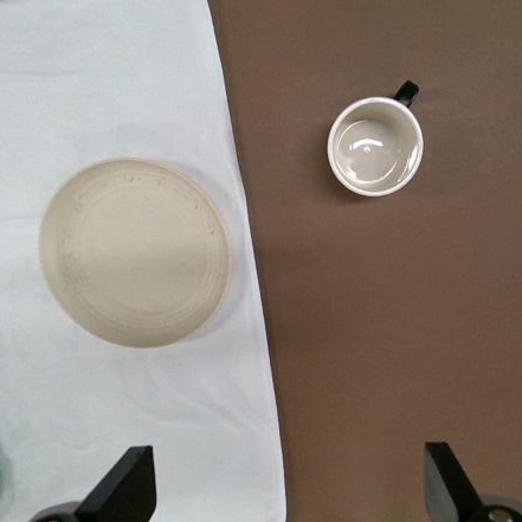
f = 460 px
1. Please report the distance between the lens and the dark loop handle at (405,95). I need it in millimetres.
494 millimetres
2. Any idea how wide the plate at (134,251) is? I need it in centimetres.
22.7 centimetres
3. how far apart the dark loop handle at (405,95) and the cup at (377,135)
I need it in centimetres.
5.6 centimetres
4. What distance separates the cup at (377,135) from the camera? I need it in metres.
0.533 metres
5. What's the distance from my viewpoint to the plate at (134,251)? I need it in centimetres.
55.6 centimetres
